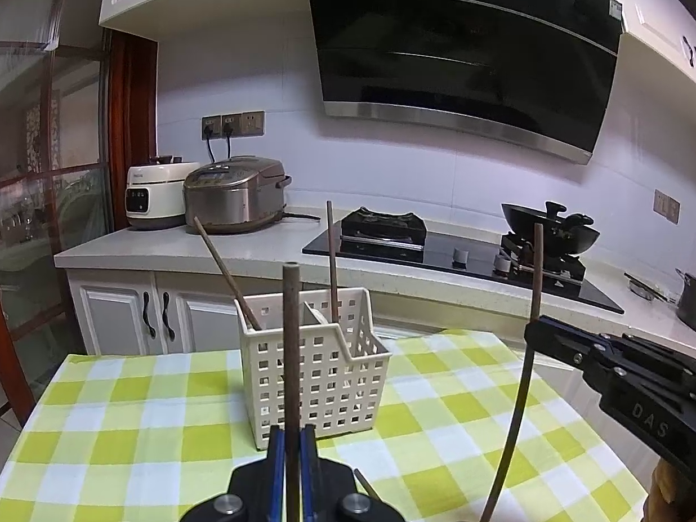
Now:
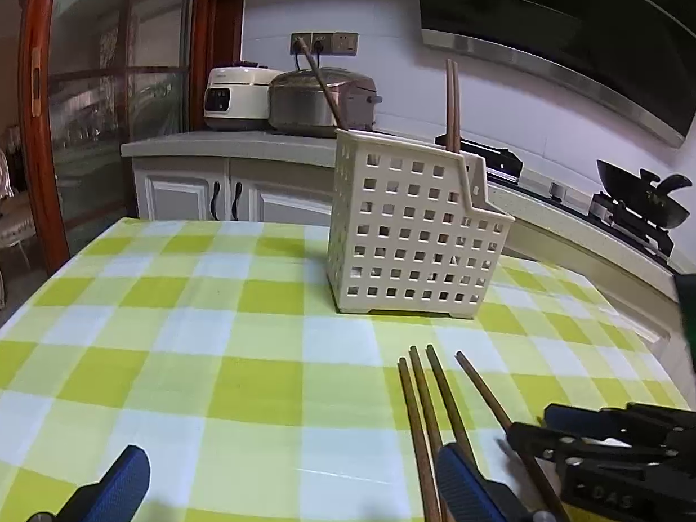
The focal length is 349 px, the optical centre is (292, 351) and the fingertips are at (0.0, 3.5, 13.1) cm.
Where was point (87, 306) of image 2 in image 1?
[64, 464]
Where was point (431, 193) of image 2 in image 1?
[315, 358]
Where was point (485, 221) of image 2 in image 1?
[366, 363]
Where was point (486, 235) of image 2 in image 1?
[368, 372]
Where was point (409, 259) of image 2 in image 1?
[306, 406]
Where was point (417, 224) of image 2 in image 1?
[307, 382]
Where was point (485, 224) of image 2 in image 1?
[366, 365]
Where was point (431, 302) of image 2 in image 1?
[331, 428]
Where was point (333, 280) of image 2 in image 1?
[251, 422]
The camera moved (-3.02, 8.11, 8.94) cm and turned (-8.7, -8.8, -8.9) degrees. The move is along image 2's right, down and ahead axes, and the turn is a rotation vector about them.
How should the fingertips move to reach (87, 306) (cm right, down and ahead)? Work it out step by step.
Match in image 1: (64, 464)
Lens distortion: too large to triangulate
Estimated depth ~ 28.8 cm
Right of the camera ~ -19.5 cm
Down from the camera ~ -4.3 cm
Offset = (right, down, depth) - fingertips = (-19.5, -4.3, 28.8) - (0.0, 3.5, 13.1) = (-19.5, -7.8, 15.7) cm
Would the fingertips close on that exact spot? no
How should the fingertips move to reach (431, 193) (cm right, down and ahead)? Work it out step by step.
Match in image 1: (315, 358)
Lens distortion: too large to triangulate
Estimated depth ~ 22.6 cm
Right of the camera ~ 10.3 cm
Down from the camera ~ -11.8 cm
Offset = (right, down, depth) - fingertips = (10.3, -11.8, 22.6) - (0.0, 3.5, 13.1) = (10.3, -15.3, 9.5) cm
Would the fingertips close on that exact spot? no
